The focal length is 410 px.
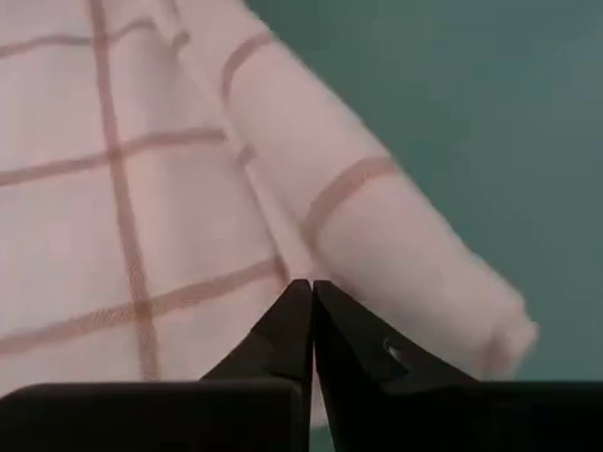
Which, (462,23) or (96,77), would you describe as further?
(462,23)

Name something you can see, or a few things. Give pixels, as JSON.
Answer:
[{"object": "roll", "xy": [289, 256]}]

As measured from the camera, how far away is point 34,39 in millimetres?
176

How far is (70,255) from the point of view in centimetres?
14.3

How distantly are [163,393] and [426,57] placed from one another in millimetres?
244

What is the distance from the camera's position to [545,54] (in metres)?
0.25

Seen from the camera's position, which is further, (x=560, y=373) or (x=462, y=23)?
(x=462, y=23)

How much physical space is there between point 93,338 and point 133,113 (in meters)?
0.09

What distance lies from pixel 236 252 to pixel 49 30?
0.459 ft

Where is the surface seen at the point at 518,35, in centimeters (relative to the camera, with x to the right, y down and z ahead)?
(13.1, -11.6, 25.6)

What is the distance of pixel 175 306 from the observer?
0.451ft

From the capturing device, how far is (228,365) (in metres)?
0.06

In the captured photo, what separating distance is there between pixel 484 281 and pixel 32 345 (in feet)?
0.47

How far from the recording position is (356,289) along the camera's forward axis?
0.10m

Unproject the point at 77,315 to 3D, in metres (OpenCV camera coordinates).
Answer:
(-0.078, 0.031, 0.136)

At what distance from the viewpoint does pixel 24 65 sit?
0.17 m

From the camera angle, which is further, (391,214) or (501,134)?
(501,134)

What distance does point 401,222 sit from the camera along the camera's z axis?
0.340 ft
